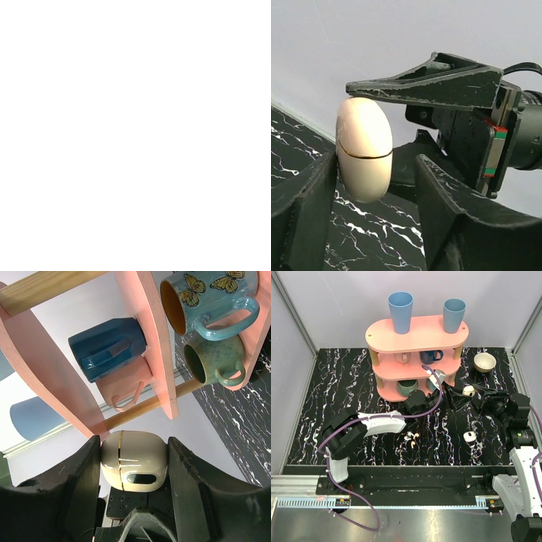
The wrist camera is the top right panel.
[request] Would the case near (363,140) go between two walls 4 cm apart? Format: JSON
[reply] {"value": true}
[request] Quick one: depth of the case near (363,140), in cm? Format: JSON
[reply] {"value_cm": 12.0}
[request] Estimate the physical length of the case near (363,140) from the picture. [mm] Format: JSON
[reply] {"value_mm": 48}
